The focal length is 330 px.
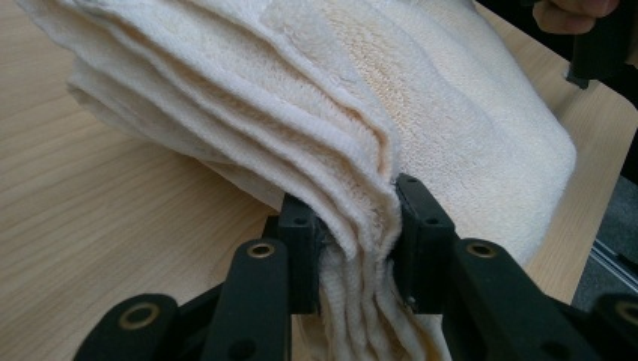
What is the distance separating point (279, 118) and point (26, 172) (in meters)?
0.142

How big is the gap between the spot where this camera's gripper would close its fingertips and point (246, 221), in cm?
6.3

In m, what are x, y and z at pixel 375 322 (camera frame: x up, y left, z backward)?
(-0.038, -0.015, -0.088)

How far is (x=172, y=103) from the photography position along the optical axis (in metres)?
0.076

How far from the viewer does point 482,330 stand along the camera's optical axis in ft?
0.181

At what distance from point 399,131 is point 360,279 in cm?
4.3

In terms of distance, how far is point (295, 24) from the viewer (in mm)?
80

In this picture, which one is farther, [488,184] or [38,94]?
[38,94]

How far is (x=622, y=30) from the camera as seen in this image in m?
0.192

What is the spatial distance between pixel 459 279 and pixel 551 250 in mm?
167

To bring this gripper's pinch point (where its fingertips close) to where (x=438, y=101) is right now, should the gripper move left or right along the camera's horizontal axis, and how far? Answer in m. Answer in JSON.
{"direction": "right", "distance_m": 0.026}

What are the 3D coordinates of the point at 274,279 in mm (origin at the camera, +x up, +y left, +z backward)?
(-18, 8, -61)

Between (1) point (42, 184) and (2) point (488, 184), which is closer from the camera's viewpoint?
(2) point (488, 184)

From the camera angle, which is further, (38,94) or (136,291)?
(38,94)

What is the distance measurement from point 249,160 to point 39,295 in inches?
4.31

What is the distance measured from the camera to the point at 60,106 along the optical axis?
0.547ft

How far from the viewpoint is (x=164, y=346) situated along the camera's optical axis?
52 mm

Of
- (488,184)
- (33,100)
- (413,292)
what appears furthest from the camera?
(33,100)

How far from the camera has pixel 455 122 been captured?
99 millimetres

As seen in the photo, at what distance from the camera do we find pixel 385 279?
0.087m

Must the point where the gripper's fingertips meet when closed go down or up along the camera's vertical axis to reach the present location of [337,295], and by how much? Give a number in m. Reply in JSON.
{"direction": "down", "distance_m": 0.023}

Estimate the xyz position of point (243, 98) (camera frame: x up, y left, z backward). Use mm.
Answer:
(18, 17, -72)

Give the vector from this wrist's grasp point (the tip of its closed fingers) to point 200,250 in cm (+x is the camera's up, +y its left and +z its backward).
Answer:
(-2.3, 6.2, -3.0)

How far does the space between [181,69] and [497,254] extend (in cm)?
7.9

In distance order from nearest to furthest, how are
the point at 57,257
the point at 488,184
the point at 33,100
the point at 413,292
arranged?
the point at 413,292
the point at 488,184
the point at 57,257
the point at 33,100

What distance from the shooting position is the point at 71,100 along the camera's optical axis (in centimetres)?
17.0

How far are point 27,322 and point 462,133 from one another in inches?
6.41
